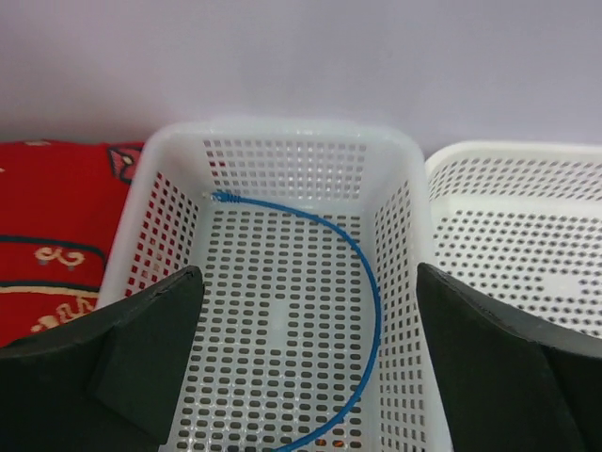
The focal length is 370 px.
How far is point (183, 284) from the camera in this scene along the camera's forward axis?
0.128 m

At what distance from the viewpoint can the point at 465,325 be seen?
101 mm

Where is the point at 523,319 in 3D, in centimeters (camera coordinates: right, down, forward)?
(5.2, 2.2, 8.8)

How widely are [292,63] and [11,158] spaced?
0.239 metres

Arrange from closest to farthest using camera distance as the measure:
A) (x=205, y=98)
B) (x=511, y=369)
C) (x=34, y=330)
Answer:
(x=511, y=369) < (x=34, y=330) < (x=205, y=98)

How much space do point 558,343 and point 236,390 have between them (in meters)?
0.333

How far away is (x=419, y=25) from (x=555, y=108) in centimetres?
16.3

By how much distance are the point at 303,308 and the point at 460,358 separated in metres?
0.285

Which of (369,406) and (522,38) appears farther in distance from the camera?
(369,406)

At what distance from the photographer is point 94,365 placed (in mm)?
76

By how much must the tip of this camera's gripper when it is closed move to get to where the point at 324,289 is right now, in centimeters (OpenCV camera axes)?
(2.0, 4.8, 24.6)

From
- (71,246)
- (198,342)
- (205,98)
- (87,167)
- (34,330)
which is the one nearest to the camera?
(34,330)

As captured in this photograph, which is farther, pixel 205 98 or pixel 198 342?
pixel 198 342

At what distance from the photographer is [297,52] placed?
0.287 metres

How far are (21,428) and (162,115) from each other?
13.56 inches

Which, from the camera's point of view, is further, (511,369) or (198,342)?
(198,342)

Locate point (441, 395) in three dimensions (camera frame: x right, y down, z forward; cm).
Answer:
(4.5, 5.6, 12.1)

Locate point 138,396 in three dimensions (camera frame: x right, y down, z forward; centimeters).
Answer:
(-4.3, 4.4, 9.5)

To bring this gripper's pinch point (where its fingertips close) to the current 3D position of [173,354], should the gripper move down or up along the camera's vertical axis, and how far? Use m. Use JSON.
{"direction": "down", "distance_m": 0.022}

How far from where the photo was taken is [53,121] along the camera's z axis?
1.232 ft

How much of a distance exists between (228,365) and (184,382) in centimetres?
4.4

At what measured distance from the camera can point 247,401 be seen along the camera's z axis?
0.346m

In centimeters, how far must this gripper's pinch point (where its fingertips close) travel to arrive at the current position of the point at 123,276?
21.5

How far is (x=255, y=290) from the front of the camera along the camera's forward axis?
15.36 inches

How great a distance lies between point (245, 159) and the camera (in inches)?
15.17

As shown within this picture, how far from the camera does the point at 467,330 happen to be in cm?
10.0

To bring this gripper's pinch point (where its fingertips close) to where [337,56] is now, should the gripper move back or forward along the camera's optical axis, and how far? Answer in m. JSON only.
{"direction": "forward", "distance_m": 0.140}
